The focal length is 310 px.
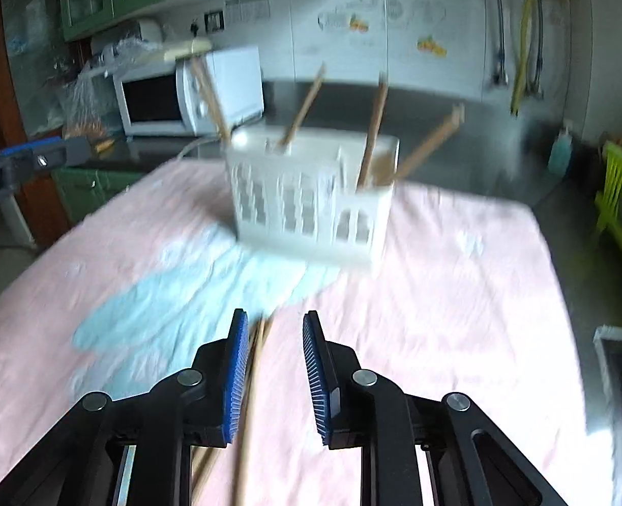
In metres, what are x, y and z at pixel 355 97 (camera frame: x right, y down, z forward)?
(0.165, -0.530, 0.984)

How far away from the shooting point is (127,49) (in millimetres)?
739

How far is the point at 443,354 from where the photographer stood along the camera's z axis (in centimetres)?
28.3

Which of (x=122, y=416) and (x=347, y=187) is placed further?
(x=347, y=187)

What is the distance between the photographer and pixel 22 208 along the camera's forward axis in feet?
3.222

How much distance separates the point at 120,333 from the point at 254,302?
0.159 meters

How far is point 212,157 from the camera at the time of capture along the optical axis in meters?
0.713

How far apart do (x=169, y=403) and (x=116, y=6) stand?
48.17 inches

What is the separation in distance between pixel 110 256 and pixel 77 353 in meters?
0.178

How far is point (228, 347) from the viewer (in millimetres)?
95

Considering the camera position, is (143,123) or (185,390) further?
(143,123)

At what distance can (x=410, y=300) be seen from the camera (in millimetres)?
342

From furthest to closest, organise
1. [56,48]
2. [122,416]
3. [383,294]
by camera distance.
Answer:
[56,48], [383,294], [122,416]

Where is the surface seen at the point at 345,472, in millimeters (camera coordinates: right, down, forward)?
(33, 171, 201)

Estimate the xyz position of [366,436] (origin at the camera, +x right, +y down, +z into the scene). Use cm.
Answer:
(1.5, 4.5, 6.6)

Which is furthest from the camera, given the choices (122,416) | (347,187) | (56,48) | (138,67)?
(56,48)

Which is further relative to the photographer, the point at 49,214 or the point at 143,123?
the point at 49,214

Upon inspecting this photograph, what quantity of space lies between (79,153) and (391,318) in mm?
319

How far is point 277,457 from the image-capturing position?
0.210 metres

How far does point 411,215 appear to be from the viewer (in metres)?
0.478

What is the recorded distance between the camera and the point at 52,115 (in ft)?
3.140

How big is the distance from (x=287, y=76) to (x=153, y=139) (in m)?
0.531

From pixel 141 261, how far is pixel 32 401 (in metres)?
0.248
